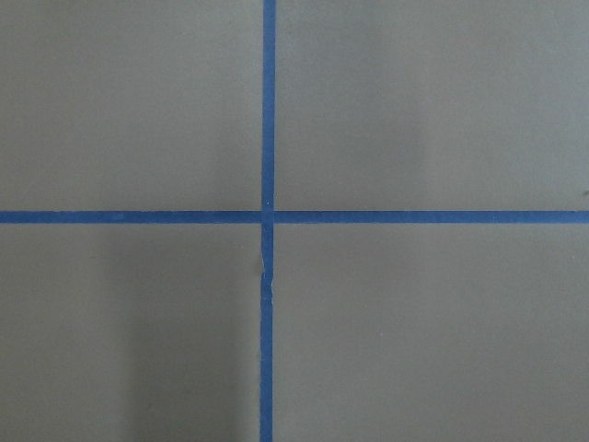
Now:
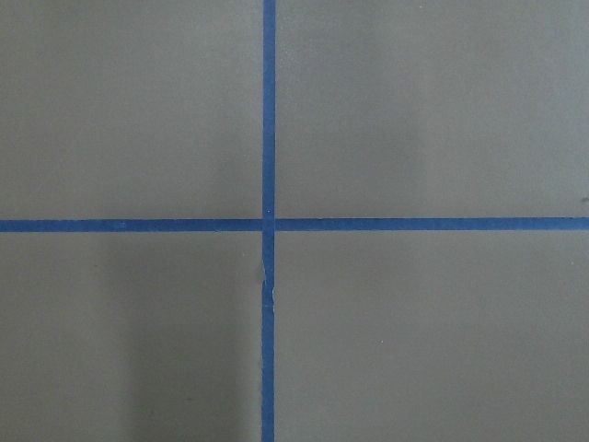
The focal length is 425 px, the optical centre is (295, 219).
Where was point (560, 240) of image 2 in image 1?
[562, 234]
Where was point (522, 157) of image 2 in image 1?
[523, 150]
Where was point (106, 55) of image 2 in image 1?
[104, 46]
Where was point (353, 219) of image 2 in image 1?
[353, 212]
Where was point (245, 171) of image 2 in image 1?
[244, 163]
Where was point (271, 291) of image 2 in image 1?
[269, 283]
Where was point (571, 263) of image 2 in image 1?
[573, 257]
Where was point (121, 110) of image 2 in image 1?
[119, 100]
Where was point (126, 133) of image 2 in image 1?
[125, 124]
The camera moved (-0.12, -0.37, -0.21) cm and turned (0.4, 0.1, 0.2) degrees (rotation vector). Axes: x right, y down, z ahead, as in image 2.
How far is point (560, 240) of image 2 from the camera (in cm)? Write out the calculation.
In image 1: (562, 234)
Lens distortion: small
With the camera's turn undone = (562, 234) rotated by (-0.4, -0.1, -0.2) degrees = (561, 236)
Disparity in y = 236 - 240 = -4 px, too small to triangulate
Depth by eye: about 34.8 cm
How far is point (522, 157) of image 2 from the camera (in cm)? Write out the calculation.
In image 1: (523, 150)
Lens distortion: small
With the camera's turn undone = (523, 150) rotated by (-0.4, -0.1, -0.2) degrees = (522, 152)
Disparity in y = 152 - 157 = -5 px, too small to triangulate
Depth by eye: about 35.0 cm
